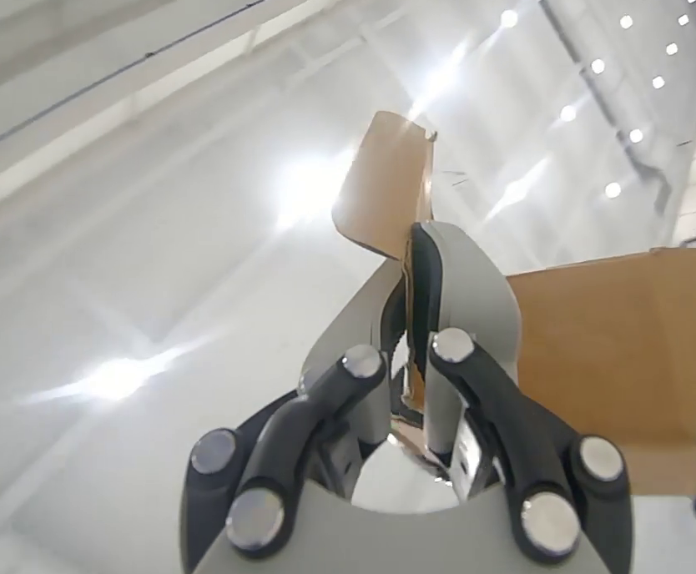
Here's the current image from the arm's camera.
1. Compute the depth of pixel (x=345, y=89) in camera coordinates. In metres, please.
4.24 m
2. How far is pixel (x=90, y=73) located from pixel (x=66, y=481), in metres?
3.54 m
3. Which one is closer up, pixel (x=328, y=427) or pixel (x=90, y=73)?
pixel (x=328, y=427)
4. Pixel (x=6, y=269) — depth, in metres?
3.55 m
